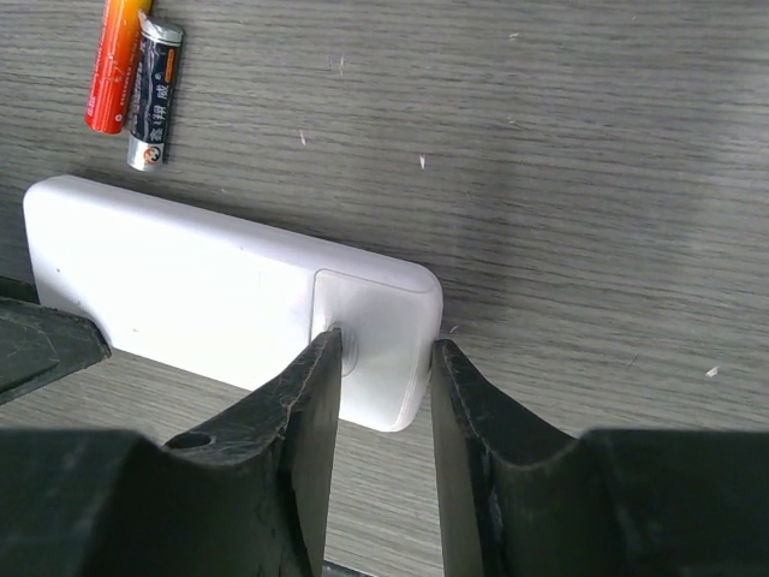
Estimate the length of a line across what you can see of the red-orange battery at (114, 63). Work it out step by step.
Actual size ≈ 1.1 cm
Opposite edges: (95, 60), (134, 68)
Apparent size = √((134 − 95)² + (68 − 60)²) = 40 px
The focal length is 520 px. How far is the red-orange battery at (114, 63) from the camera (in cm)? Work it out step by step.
Distance from the camera = focal length × actual size ÷ apparent size = 520 × 1.1 ÷ 40 = 14.3 cm
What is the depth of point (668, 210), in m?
0.12
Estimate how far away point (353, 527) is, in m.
0.21
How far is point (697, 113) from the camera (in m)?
0.12
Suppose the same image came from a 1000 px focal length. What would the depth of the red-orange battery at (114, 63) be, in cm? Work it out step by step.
Distance from the camera = focal length × actual size ÷ apparent size = 1000 × 1.1 ÷ 40 = 27.5 cm
